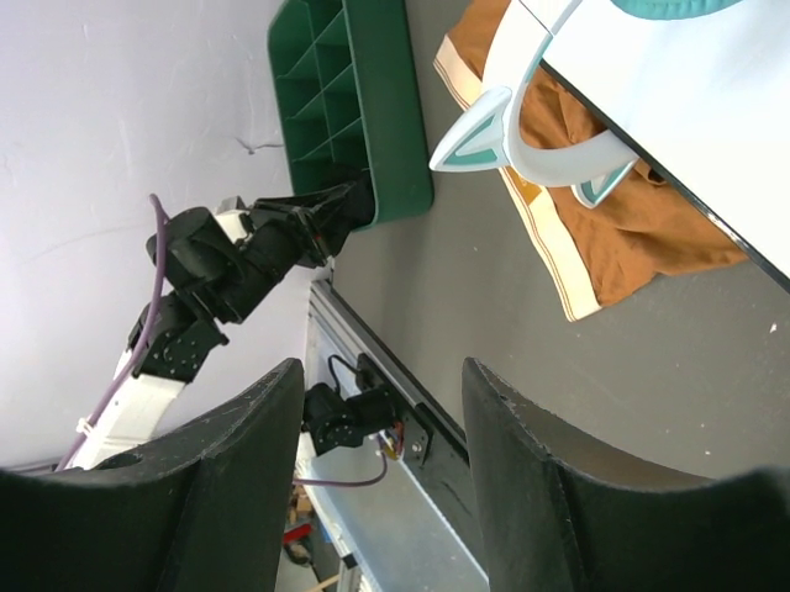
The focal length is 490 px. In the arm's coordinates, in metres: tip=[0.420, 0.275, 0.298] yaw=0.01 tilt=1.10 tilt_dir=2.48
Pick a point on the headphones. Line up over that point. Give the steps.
Headphones: at (484, 141)
Where the gripper would land: (760, 267)
Gap right in the image ~ -0.077 m
Gap up in the image ~ 0.071 m
Image right, in the arm's axes = (cos(yaw), sin(yaw)) = (cos(0.01), sin(0.01)) = (1.000, 0.010)
Image up, in the arm's axes = (-sin(yaw), cos(yaw)) = (-0.010, 1.000)
Move = gap right * image right + gap up * image up = -0.077 * (1.000, 0.010) + 0.071 * (-0.010, 1.000) = (-0.078, 0.070) m
Goal = tip + move = (0.420, 0.275) + (-0.078, 0.070) = (0.342, 0.345) m
Distance to move = sqrt((-0.078)**2 + 0.070**2) = 0.105 m
Lined up already (within 0.02 m)? 0.105 >= 0.02, so no
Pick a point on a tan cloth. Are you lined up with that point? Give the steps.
Tan cloth: at (605, 252)
Where the gripper would land: (760, 267)
Gap right in the image ~ -0.107 m
Gap up in the image ~ -0.008 m (measured parallel to the ground, though from here the point appears above the landing spot)
Image right, in the arm's axes = (cos(yaw), sin(yaw)) = (cos(0.01), sin(0.01)) = (1.000, 0.010)
Image up, in the arm's axes = (-sin(yaw), cos(yaw)) = (-0.010, 1.000)
Move = gap right * image right + gap up * image up = -0.107 * (1.000, 0.010) + (-0.008) * (-0.010, 1.000) = (-0.107, -0.009) m
Goal = tip + move = (0.420, 0.275) + (-0.107, -0.009) = (0.313, 0.266) m
Distance to move = sqrt((-0.107)**2 + (-0.009)**2) = 0.107 m
Lined up (within 0.02 m)? 0.107 >= 0.02, so no
